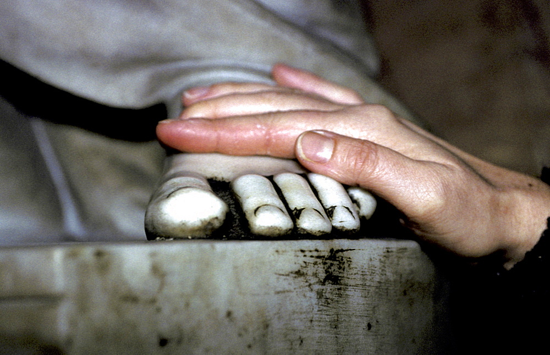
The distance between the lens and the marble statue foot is 10.7 inches.
